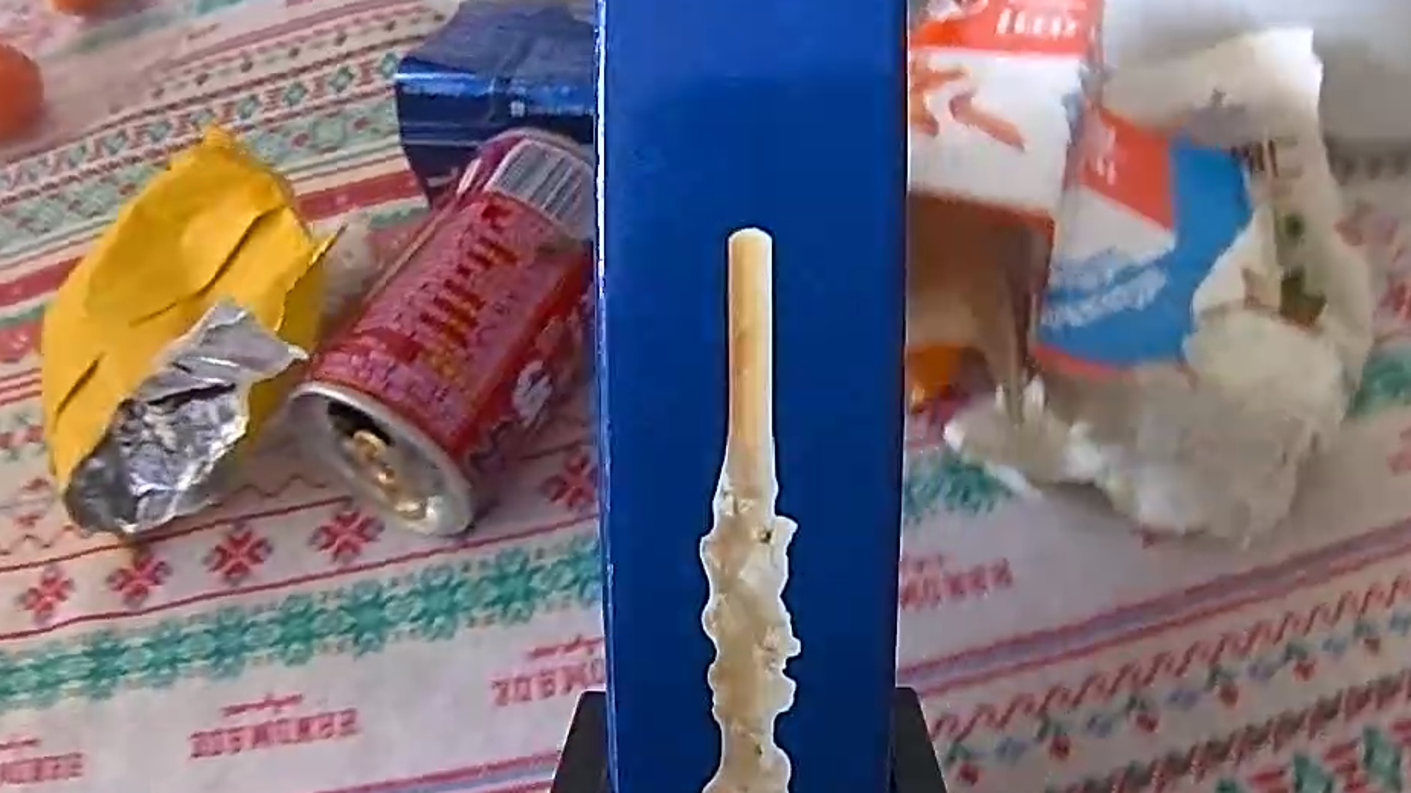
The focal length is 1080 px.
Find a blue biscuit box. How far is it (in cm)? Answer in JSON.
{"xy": [755, 304], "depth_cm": 8.0}
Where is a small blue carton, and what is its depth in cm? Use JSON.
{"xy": [496, 93], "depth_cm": 25.4}
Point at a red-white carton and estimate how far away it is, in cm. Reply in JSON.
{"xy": [1001, 93], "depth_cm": 21.6}
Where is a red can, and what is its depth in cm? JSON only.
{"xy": [447, 366], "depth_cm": 21.9}
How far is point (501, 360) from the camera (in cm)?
22.6
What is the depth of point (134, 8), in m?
0.378
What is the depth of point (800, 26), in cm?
7.6
